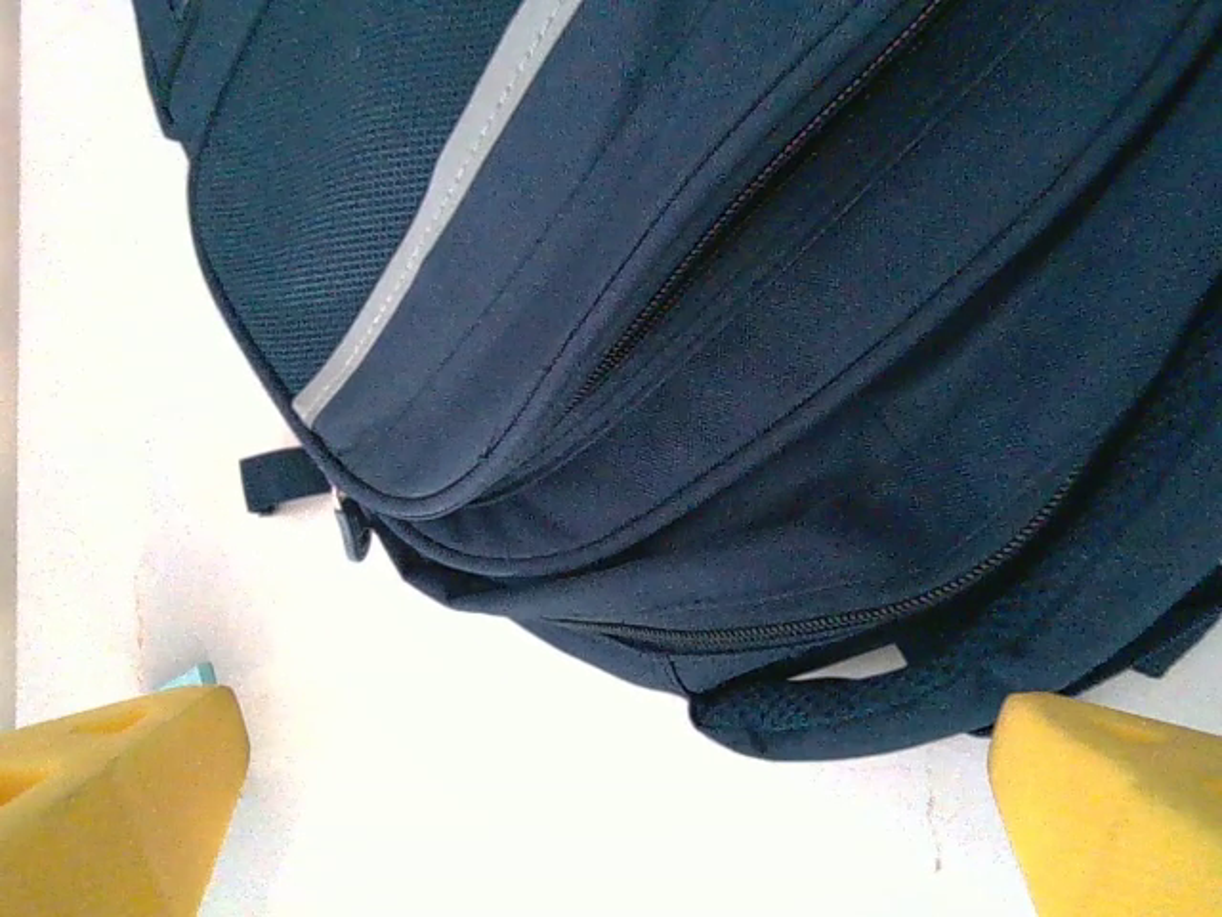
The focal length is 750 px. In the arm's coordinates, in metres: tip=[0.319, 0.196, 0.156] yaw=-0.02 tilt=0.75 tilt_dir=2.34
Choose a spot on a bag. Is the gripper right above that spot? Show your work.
Bag: at (739, 348)
Going straight down, the gripper lands at: (812, 633)
Offset right in the image: about -0.015 m
Offset up in the image: about 0.060 m
Image right, in the arm's axes = (cos(yaw), sin(yaw)) = (cos(-0.02), sin(-0.02)) = (1.000, -0.020)
Image up, in the arm's axes = (-sin(yaw), cos(yaw)) = (0.020, 1.000)
Move = offset right * image right + offset up * image up = -0.015 * (1.000, -0.020) + 0.060 * (0.020, 1.000) = (-0.014, 0.060) m
New position = tip + move = (0.319, 0.196) + (-0.014, 0.060) = (0.305, 0.256) m
Distance to move = sqrt((-0.014)^2 + 0.060^2) = 0.062 m
Lined up (within 0.02 m)? 0.062 >= 0.02, so no
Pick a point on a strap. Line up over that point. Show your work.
Strap: at (281, 476)
Going straight down, the gripper lands at: (812, 633)
Offset right in the image: about -0.266 m
Offset up in the image: about 0.033 m
Image right, in the arm's axes = (cos(yaw), sin(yaw)) = (cos(-0.02), sin(-0.02)) = (1.000, -0.020)
Image up, in the arm's axes = (-sin(yaw), cos(yaw)) = (0.020, 1.000)
Move = offset right * image right + offset up * image up = -0.266 * (1.000, -0.020) + 0.033 * (0.020, 1.000) = (-0.265, 0.038) m
New position = tip + move = (0.319, 0.196) + (-0.265, 0.038) = (0.054, 0.234) m
Distance to move = sqrt((-0.265)^2 + 0.038^2) = 0.268 m
Lined up already (within 0.02 m)? 0.268 >= 0.02, so no
